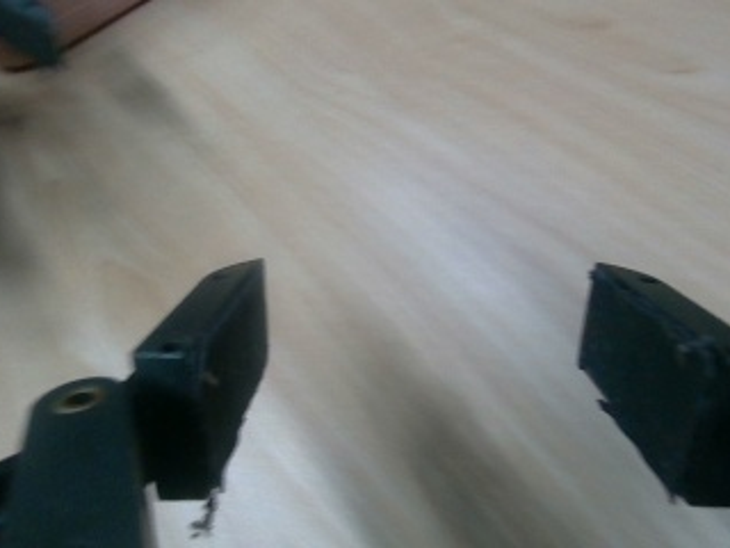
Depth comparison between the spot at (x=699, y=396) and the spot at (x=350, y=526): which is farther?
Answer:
spot at (x=350, y=526)
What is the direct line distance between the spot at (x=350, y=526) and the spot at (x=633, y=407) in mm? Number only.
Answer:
86
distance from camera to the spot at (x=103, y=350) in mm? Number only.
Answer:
176
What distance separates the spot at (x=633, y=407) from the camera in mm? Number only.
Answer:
82
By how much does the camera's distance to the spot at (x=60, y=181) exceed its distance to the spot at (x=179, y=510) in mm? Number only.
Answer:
78
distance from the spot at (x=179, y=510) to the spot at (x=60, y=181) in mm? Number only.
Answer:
157
